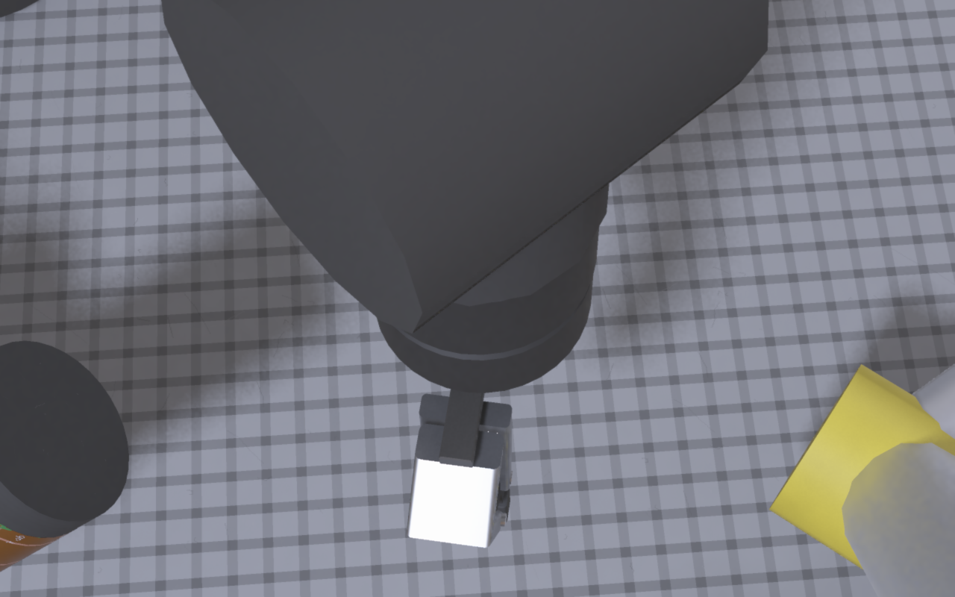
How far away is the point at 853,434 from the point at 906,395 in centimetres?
3.8

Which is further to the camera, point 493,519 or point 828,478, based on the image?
point 828,478

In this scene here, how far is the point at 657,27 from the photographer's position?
33.1 cm

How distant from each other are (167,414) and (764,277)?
310 mm

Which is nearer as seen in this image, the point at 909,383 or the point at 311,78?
the point at 311,78

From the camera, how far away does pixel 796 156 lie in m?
0.815

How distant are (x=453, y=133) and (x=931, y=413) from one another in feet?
1.267

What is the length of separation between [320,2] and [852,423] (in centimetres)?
38.2

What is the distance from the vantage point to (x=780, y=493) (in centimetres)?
63.9

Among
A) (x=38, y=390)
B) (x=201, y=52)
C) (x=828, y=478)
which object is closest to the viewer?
(x=201, y=52)

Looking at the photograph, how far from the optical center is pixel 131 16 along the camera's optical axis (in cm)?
84.7

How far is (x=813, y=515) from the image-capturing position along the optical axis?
0.636 m

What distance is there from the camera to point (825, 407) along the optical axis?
29.92 inches

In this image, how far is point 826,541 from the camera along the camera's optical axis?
0.643 meters

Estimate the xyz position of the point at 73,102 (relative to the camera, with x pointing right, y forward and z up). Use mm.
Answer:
(-218, 825, 106)

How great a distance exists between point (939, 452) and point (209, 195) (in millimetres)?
395

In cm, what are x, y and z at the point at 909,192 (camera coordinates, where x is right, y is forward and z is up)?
(22.8, 80.7, 5.6)

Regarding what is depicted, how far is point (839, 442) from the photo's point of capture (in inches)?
24.55

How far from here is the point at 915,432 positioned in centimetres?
62.6

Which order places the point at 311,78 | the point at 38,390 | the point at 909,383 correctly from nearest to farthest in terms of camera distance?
1. the point at 311,78
2. the point at 38,390
3. the point at 909,383

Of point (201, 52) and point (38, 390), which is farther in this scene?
point (38, 390)

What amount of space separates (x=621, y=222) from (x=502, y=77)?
1.603ft

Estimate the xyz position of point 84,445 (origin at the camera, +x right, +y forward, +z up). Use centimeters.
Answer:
(-13.8, 53.9, -5.2)
